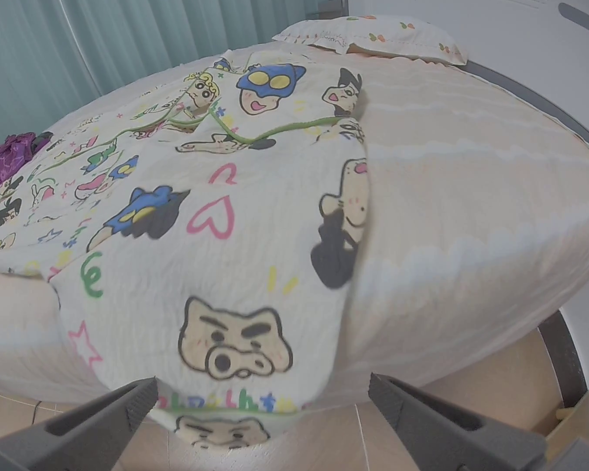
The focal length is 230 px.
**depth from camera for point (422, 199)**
~4.6 in

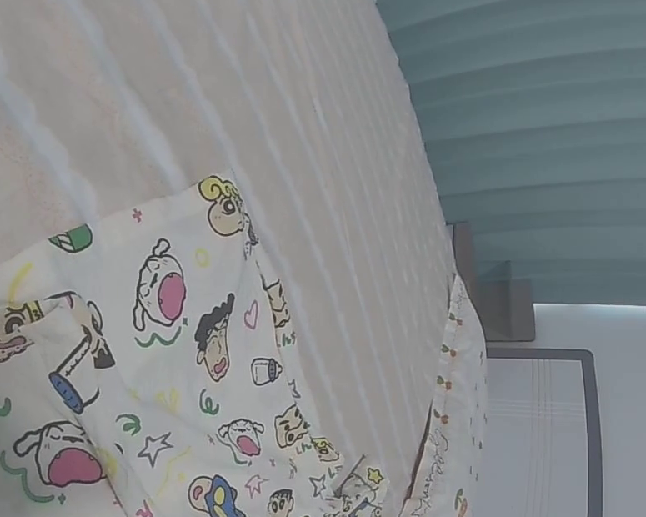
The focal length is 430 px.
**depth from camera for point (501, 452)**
~48.3 in

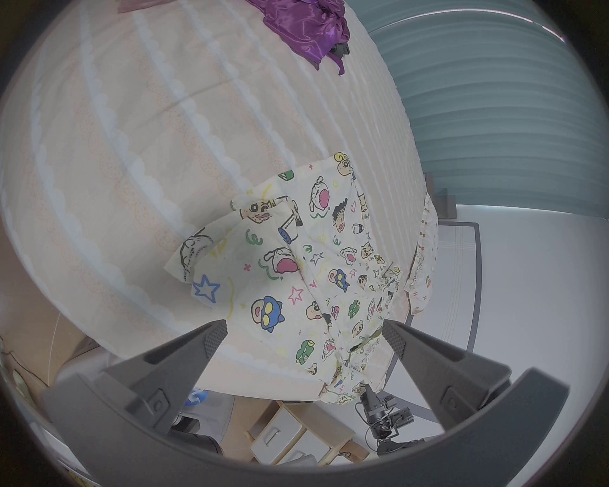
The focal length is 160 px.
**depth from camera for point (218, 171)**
~5.9 in

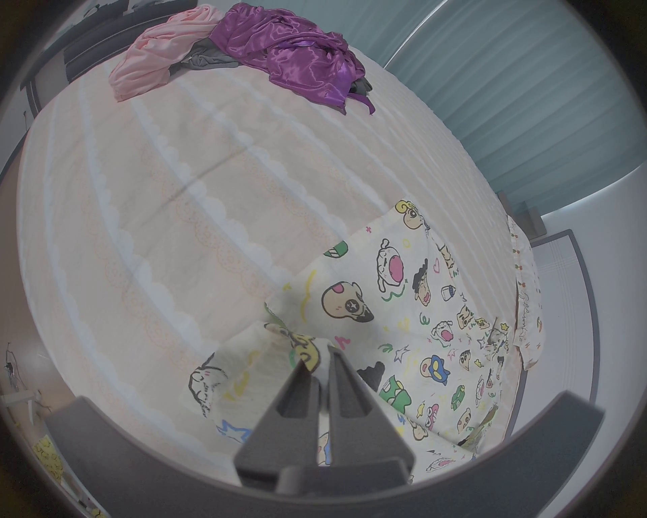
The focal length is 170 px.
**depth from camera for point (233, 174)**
~5.7 in

